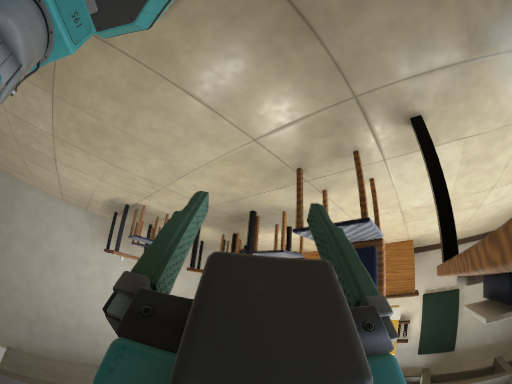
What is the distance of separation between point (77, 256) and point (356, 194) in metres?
5.012

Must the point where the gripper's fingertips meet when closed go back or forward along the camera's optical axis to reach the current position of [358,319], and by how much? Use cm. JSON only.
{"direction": "back", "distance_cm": 11.5}

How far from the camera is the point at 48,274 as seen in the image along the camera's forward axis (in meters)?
2.573

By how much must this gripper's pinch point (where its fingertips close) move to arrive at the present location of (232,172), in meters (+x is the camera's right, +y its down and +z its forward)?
(-0.177, -0.157, 1.401)

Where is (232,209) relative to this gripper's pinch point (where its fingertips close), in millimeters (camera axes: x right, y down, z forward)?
(-266, 184, 2198)

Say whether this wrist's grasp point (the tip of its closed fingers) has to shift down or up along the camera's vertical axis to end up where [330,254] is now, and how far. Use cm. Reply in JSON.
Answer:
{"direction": "down", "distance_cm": 2.3}

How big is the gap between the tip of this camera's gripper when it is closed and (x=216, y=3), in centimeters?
71.6

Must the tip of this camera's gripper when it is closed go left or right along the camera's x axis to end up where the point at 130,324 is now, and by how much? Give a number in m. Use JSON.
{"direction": "left", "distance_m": 0.037}

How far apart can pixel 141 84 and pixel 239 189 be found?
1.204 metres

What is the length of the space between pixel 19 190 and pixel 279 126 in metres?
5.107

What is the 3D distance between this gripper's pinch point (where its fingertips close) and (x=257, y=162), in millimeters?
1260

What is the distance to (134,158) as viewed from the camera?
4.821 feet

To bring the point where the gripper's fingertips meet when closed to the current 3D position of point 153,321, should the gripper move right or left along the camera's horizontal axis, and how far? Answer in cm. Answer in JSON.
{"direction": "left", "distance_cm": 3.1}

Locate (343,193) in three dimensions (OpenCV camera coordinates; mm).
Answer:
(754, 13, 1728)

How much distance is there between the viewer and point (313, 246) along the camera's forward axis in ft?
13.616

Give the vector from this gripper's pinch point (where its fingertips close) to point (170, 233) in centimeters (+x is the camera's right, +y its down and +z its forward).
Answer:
(-4.7, 1.0, -6.4)

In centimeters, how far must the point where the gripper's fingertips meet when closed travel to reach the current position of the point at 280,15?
69.4

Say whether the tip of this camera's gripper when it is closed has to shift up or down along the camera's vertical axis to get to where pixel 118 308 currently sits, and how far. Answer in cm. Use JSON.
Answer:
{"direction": "down", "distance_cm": 2.8}

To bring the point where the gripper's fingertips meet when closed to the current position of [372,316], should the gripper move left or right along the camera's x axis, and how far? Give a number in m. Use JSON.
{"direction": "right", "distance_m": 0.036}

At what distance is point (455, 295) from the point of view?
2.945 meters
